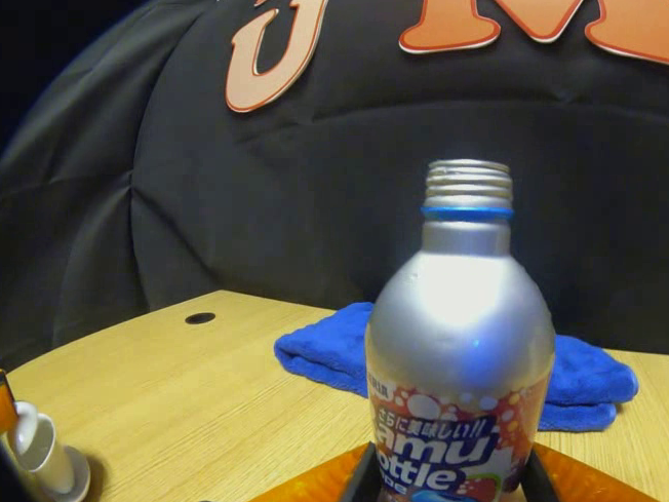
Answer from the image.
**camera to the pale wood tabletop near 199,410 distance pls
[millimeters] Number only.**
269

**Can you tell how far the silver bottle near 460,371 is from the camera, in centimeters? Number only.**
7.1

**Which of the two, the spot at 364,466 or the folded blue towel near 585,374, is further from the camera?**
folded blue towel near 585,374

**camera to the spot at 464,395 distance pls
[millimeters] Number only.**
70

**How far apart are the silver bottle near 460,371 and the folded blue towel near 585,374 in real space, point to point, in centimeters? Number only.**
23.5

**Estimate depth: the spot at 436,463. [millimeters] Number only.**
76

